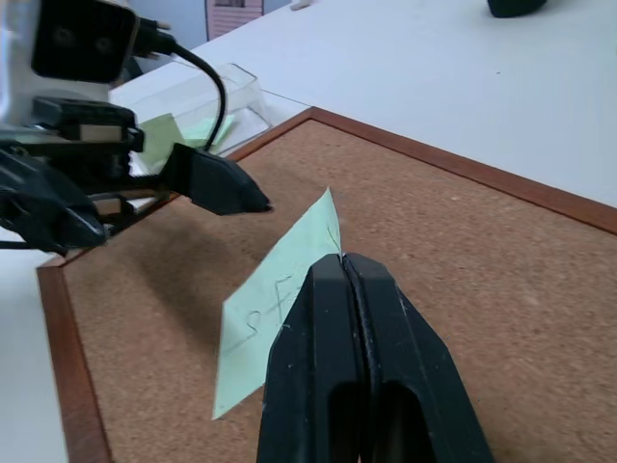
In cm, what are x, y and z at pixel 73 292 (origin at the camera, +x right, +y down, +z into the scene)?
(-16.9, 4.6, 27.5)

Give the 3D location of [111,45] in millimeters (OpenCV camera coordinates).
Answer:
(-93, -89, 181)

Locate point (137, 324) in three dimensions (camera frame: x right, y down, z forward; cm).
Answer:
(-10.3, 5.8, 23.3)

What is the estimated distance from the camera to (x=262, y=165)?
33.5cm

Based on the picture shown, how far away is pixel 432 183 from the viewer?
258mm

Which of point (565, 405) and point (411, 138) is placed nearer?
point (565, 405)

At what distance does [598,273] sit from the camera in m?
0.179

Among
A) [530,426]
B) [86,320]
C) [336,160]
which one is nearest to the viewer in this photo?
[530,426]

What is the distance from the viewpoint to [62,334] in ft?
0.809

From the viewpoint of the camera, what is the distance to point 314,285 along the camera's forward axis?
0.076 meters

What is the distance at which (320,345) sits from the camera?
0.063 meters

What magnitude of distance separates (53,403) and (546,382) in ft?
0.823

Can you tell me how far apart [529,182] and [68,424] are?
0.972 ft

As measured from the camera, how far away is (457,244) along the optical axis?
0.214 m

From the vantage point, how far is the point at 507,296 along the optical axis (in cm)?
18.2

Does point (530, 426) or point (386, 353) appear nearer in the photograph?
point (386, 353)

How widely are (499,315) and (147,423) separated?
0.176 m

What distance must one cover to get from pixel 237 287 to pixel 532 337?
6.17 inches

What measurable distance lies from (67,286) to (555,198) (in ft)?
1.102

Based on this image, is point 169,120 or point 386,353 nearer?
point 386,353

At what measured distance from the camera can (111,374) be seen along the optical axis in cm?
21.0

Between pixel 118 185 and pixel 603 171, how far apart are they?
286 mm

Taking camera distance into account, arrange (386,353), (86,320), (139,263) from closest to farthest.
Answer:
(386,353)
(86,320)
(139,263)
